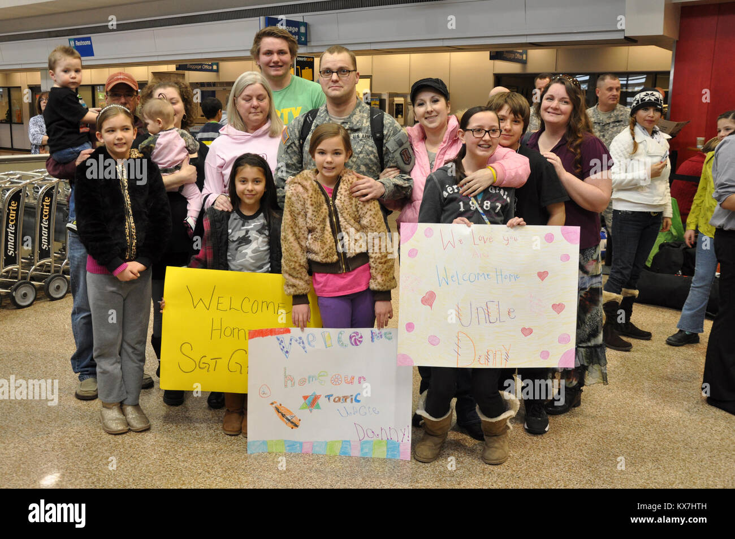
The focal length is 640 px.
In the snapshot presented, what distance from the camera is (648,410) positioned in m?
3.66

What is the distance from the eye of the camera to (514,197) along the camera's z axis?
9.40 ft

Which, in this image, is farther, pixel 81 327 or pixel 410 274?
pixel 81 327

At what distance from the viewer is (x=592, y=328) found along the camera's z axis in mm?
3393

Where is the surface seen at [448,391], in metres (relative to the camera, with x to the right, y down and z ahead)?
(0.37, 0.55, 2.88)

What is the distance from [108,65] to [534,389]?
1592 centimetres

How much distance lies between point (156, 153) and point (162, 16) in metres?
12.2

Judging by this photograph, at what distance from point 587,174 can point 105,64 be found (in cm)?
1569

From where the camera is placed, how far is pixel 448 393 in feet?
9.48

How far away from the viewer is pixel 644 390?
156 inches

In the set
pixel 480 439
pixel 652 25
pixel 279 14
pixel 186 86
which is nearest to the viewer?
pixel 480 439

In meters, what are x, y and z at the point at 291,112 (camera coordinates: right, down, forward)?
(-0.41, -0.84, 3.43)

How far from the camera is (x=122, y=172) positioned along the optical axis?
3.08 m

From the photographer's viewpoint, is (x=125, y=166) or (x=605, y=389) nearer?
(x=125, y=166)

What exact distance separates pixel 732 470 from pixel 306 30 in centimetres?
1017

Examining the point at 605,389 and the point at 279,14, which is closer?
the point at 605,389

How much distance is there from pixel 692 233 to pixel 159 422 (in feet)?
13.0

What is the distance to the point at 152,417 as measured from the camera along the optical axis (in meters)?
3.45

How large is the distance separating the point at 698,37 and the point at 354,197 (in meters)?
6.04

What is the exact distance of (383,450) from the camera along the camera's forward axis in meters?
2.99

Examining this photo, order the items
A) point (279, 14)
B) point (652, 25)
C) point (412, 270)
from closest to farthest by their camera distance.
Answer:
point (412, 270) → point (652, 25) → point (279, 14)

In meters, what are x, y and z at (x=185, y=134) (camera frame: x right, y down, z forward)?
(-1.00, -0.74, 3.50)

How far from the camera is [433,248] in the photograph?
270cm
